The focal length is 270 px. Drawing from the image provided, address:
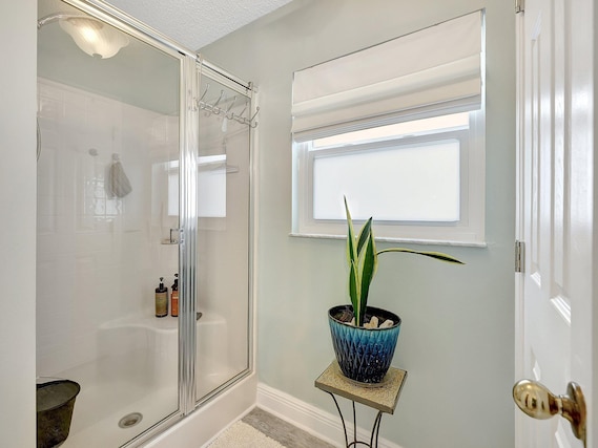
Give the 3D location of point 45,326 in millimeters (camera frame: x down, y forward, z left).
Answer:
(499, 1271, 1230)

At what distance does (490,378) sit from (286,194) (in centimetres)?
124

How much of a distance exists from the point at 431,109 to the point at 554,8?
0.58m

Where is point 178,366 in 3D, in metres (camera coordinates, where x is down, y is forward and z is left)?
(0.74, 1.39, 0.63)

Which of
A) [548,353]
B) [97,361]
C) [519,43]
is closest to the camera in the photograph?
[548,353]

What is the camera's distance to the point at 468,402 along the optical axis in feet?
3.76

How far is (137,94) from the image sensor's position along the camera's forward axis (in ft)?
5.06

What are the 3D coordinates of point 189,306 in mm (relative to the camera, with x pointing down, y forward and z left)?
(437, 1417, 578)

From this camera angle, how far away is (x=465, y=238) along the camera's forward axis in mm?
1185

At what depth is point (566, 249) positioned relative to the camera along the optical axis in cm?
50

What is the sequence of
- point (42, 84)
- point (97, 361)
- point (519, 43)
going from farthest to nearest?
point (97, 361)
point (42, 84)
point (519, 43)

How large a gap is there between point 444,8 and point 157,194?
5.31 ft

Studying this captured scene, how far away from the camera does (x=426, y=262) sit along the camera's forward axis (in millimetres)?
1231

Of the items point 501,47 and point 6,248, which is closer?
point 6,248

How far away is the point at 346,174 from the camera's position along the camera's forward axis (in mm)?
1470

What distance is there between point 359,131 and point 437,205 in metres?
0.52

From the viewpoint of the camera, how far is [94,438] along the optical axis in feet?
3.80

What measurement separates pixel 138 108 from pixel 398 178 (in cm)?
152

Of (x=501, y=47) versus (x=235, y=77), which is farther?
(x=235, y=77)

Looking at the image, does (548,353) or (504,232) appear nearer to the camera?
(548,353)

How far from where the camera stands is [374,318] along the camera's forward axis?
1.11 metres

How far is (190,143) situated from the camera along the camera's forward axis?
54.9 inches

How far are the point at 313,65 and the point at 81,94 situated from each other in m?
1.25
